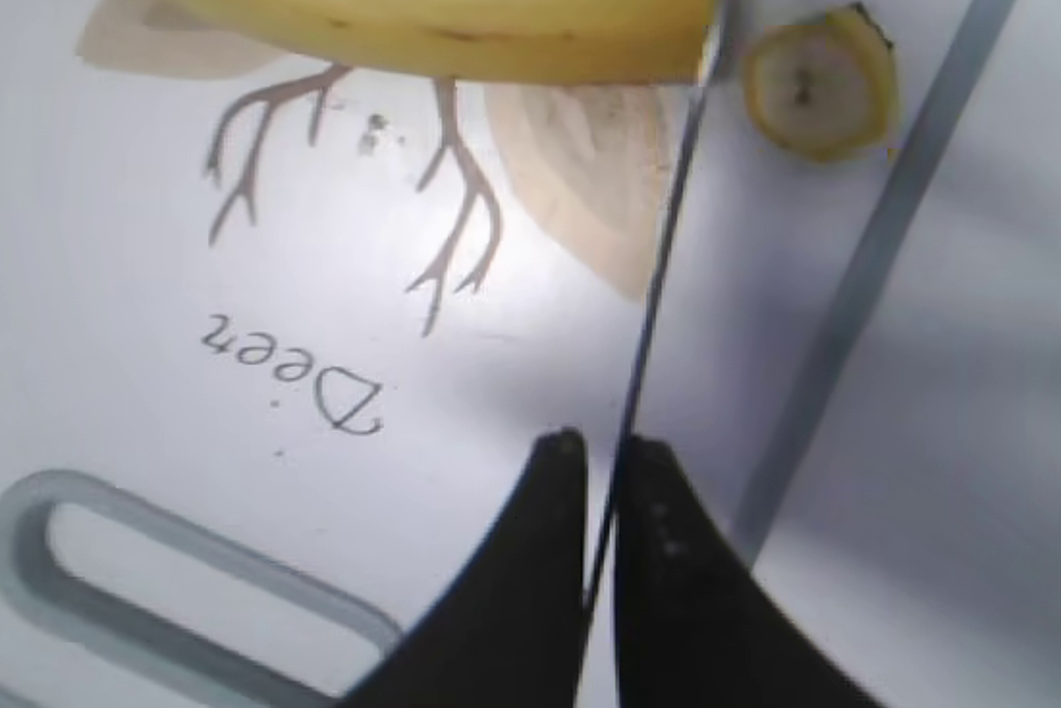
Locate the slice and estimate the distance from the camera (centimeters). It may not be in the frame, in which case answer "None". <818, 83>, 21.1 cm
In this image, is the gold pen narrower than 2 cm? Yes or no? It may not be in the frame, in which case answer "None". None
